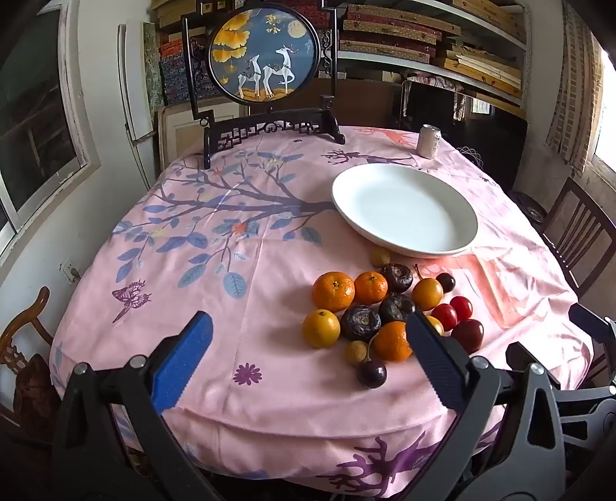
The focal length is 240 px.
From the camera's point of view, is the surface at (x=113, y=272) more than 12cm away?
yes

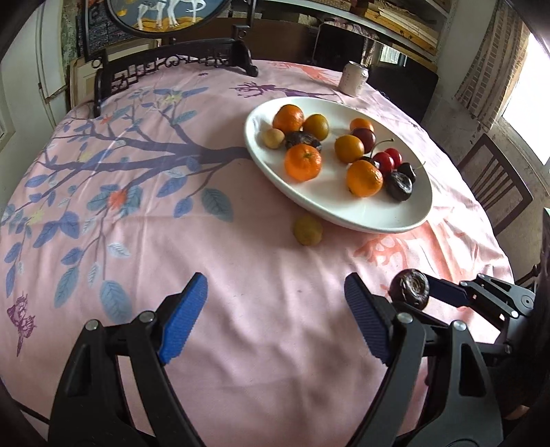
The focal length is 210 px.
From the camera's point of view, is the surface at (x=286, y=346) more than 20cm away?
no

